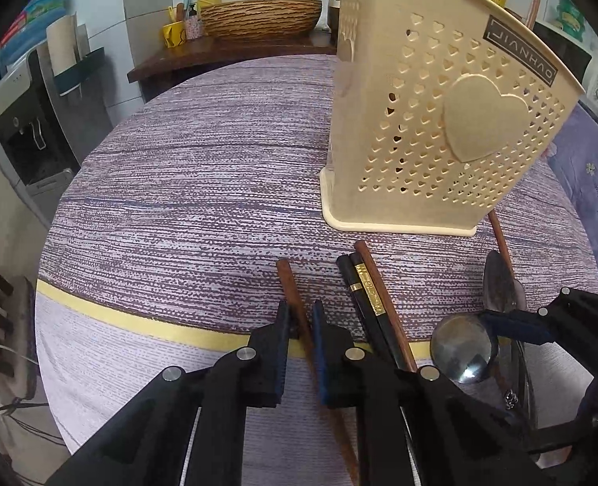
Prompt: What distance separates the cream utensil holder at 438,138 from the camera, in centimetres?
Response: Approximately 9.4 centimetres

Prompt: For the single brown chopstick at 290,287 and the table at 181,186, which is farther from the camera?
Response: The table

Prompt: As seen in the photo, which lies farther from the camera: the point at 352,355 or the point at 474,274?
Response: The point at 474,274

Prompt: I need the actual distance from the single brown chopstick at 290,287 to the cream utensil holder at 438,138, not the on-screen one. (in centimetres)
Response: Approximately 11.0 centimetres

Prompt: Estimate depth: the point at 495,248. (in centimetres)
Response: Approximately 16.0 centimetres

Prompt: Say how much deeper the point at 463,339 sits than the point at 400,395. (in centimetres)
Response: Approximately 5.0 centimetres

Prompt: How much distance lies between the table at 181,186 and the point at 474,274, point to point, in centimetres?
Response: Approximately 23.8 centimetres

